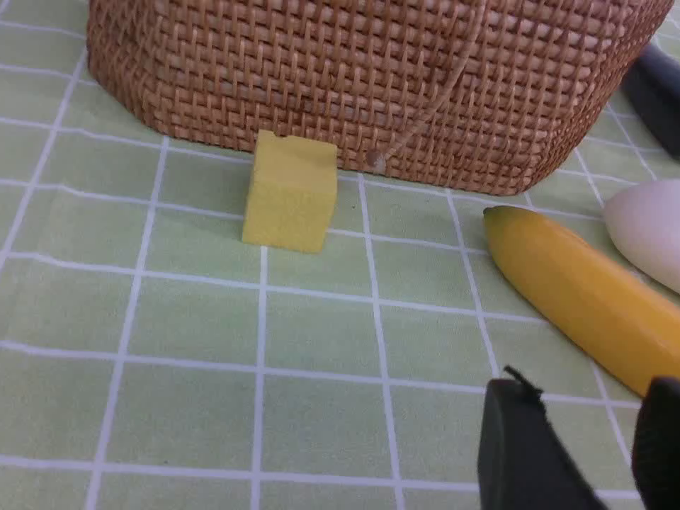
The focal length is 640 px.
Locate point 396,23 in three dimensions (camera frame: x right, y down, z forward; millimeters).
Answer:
(22, -90, 250)

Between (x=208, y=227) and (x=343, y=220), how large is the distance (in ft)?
0.203

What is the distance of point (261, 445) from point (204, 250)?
3.36 inches

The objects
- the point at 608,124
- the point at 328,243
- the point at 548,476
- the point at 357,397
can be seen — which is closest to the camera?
the point at 548,476

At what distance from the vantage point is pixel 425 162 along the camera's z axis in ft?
0.999

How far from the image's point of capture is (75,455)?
0.184 m

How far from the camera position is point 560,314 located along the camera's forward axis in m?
0.269

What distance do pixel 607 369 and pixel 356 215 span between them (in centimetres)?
12.6

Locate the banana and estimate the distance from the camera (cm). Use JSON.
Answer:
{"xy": [617, 319], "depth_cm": 25.0}

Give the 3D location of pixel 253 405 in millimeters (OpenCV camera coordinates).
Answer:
(-28, 50, 211)

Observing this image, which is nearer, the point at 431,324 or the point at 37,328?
the point at 37,328

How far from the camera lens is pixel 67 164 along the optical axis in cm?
26.5

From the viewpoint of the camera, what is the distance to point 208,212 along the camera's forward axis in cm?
26.8

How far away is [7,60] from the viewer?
30.1 cm

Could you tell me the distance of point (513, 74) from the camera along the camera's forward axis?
264 mm

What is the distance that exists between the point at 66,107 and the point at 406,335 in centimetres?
18.3

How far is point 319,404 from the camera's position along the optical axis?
21.9cm

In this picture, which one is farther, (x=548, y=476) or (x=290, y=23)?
(x=290, y=23)
